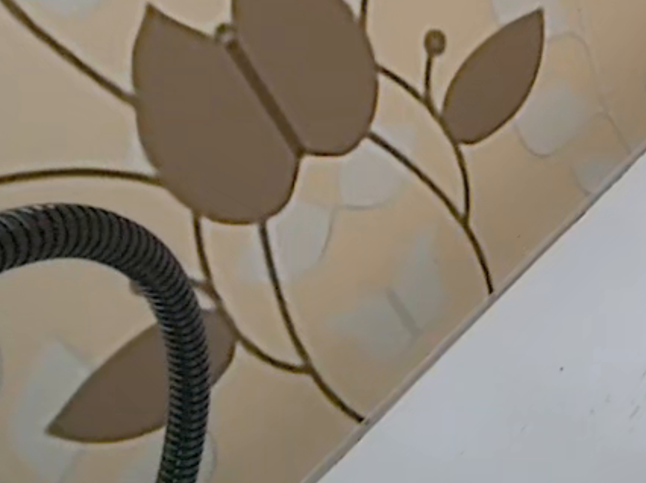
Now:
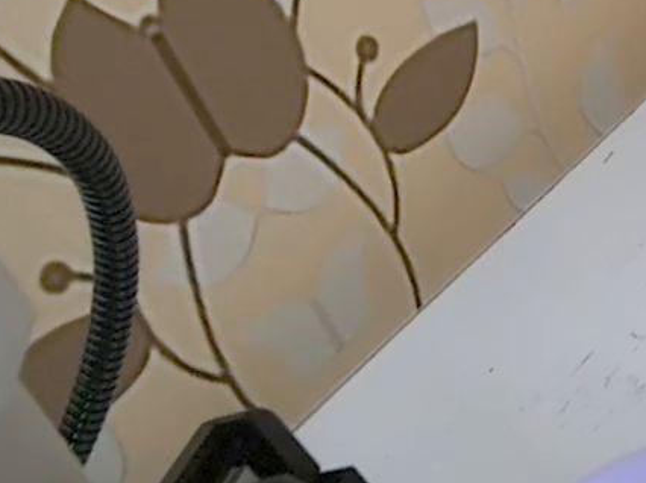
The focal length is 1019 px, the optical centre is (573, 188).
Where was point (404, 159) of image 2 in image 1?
[473, 150]
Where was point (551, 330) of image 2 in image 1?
[619, 328]
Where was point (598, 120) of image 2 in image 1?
out of view
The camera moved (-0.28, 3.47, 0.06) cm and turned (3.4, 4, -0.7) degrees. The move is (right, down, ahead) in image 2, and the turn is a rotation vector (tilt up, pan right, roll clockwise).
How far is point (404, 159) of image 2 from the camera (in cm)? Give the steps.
In image 1: (473, 150)
Lens distortion: small
Without the rotation = (473, 150) rotated by (-3.4, -4, 0.7) degrees = (401, 209)
Disparity in y = 209 - 159 = 50 px
Pixels from centre = 209 - 188 = 21 px
Depth = (focal length × move down - pixels from centre × move ahead) / disparity = (1019 × 3.47 - 21 × 0.06) / 50 = (3535.93 - 1.26) / 50 = 3534.67 / 50 = 70.7 cm
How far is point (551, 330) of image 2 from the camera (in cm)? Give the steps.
In image 1: (619, 328)
Lens distortion: small, but non-square pixels can throw off triangulation
Estimated depth ≈ 59.5 cm
